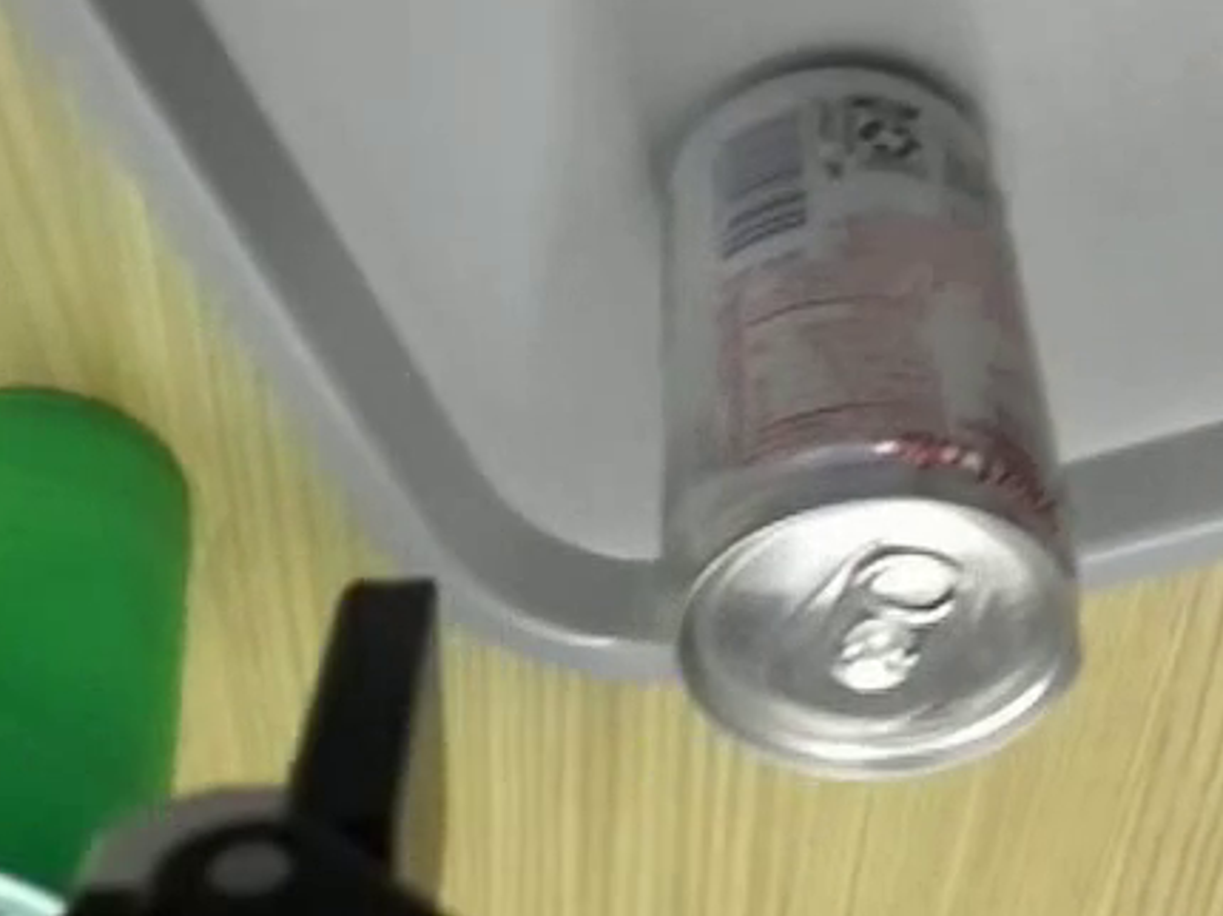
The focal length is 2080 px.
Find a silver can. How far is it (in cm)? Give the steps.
Location: (860, 325)
Endpoints: (664, 451), (1040, 386)
Span in the image = sqrt((1040 - 664)**2 + (451 - 386)**2) = 382 px
True span ~ 5.2 cm
Depth = focal length * true span / span in the image = 2080 * 5.2 / 382 = 28.3 cm
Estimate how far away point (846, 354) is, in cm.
27.7
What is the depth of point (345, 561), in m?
0.418
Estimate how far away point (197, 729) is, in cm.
45.1
